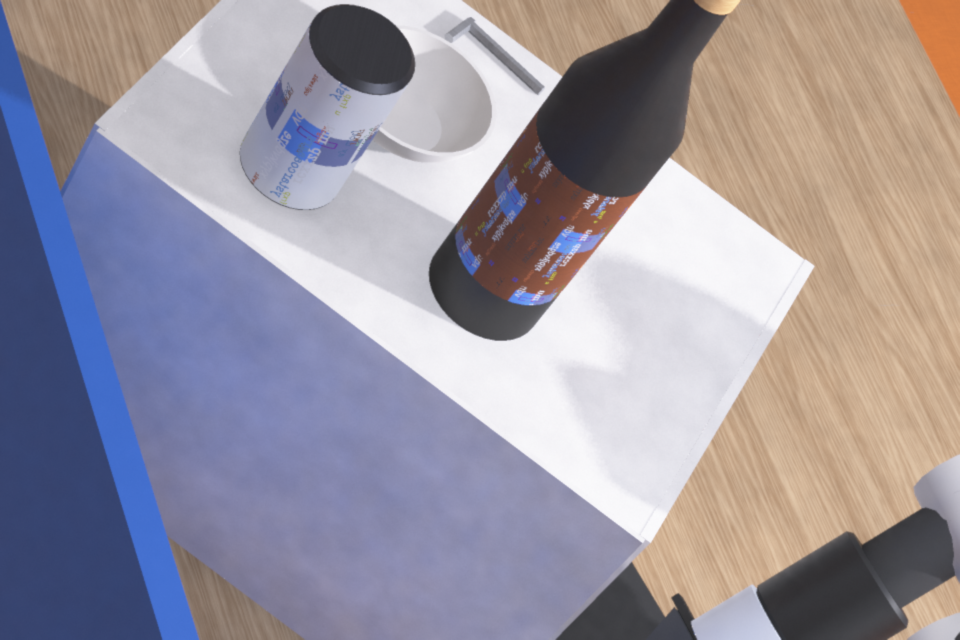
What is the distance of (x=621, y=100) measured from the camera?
132.0 centimetres

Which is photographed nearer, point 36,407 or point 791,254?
point 36,407

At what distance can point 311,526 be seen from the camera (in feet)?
5.121

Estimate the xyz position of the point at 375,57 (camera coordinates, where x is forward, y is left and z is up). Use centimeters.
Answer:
(138.5, 6.0, 15.0)

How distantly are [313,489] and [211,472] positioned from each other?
3.07 inches

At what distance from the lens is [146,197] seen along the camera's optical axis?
1.443 meters

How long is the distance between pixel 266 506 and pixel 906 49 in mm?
987

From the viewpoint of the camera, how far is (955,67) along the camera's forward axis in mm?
3822

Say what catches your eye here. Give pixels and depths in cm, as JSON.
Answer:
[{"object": "can", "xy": [326, 106], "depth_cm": 138.5}]

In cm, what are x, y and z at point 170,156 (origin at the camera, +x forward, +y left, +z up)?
(144.1, 18.4, 9.7)

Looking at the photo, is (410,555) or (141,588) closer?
(141,588)

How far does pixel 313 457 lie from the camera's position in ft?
4.983

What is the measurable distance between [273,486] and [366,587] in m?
0.091

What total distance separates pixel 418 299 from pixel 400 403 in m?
0.064

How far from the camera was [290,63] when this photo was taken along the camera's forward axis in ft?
4.598

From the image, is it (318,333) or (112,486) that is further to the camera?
(318,333)

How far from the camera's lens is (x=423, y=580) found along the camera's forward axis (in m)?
1.543

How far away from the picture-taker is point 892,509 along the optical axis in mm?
1949
